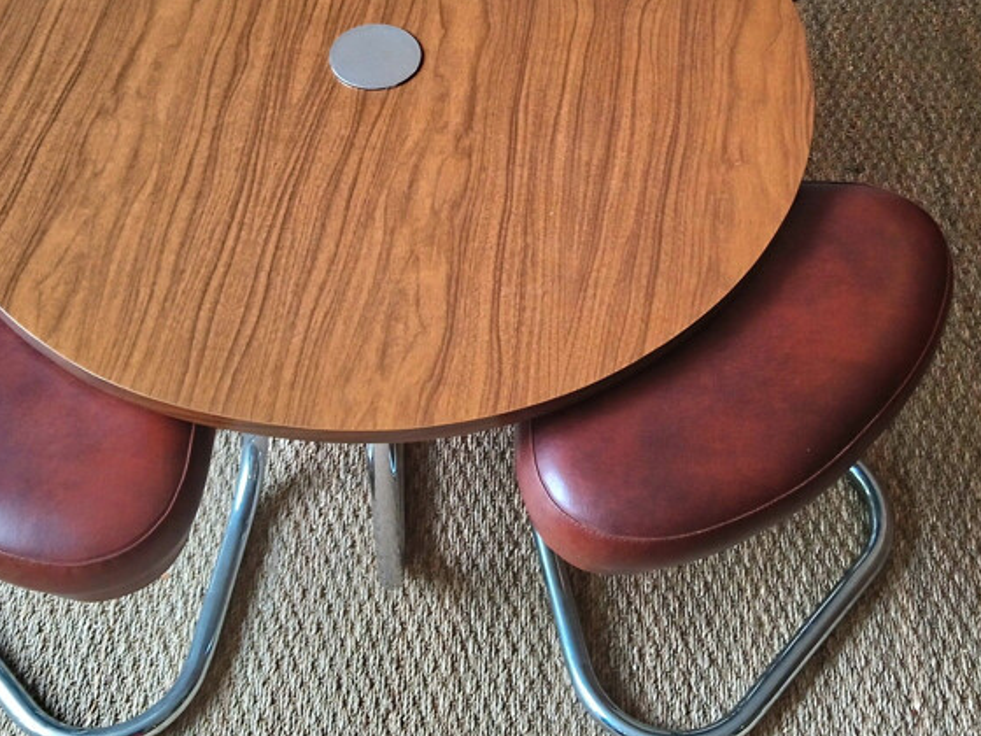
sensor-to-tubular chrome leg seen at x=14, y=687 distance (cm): 225
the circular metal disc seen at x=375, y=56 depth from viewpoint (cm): 196
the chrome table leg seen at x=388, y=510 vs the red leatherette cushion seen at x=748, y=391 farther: chrome table leg
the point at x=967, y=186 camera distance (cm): 268
